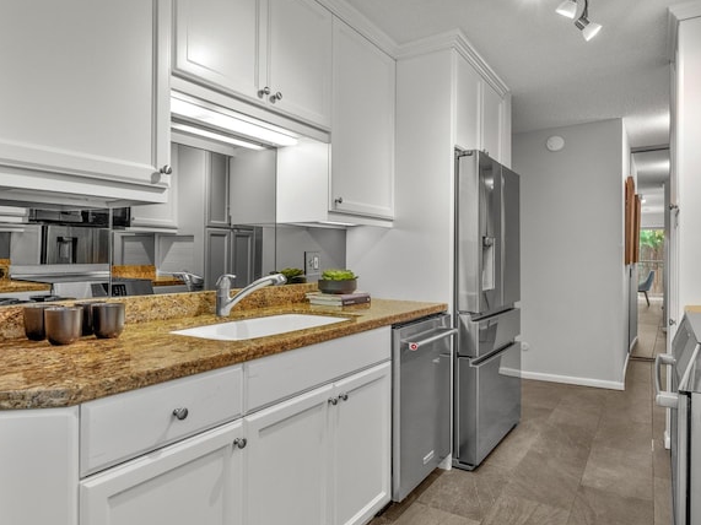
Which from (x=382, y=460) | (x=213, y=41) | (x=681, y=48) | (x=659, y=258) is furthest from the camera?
(x=659, y=258)

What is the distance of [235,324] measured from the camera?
82.9 inches

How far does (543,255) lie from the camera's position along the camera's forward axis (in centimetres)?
473

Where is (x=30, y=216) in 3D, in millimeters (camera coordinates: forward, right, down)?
(1548, -1006, -144)

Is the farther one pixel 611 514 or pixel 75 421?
pixel 611 514

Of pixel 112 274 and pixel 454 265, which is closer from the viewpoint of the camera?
pixel 112 274

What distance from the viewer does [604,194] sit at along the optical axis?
444cm

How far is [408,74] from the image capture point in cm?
299

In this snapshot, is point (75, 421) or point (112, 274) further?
point (112, 274)

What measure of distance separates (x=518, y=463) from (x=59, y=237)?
2563mm

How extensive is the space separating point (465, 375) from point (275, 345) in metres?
1.55

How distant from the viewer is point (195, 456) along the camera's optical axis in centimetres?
126

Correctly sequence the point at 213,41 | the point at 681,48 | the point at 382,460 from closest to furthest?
the point at 213,41, the point at 382,460, the point at 681,48

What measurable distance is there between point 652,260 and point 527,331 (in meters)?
6.80

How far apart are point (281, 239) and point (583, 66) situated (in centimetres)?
233

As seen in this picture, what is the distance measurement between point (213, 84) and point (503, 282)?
2080mm

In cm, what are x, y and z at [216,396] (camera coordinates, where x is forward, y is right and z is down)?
(133, -36, 36)

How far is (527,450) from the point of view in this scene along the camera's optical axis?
2995 mm

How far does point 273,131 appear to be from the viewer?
7.63 feet

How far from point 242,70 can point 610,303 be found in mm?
3848

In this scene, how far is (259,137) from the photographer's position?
2405 mm

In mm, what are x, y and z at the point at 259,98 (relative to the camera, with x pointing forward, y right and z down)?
(2009, -366, -659)

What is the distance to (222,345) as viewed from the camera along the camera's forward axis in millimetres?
1459
